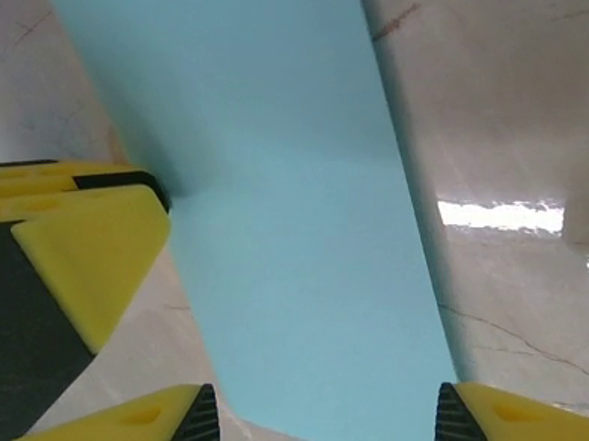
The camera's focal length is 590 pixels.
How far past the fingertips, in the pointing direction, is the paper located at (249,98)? about 6.3 cm
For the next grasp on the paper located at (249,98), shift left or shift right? left
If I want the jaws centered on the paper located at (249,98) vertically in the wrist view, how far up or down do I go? up: 3.2 cm
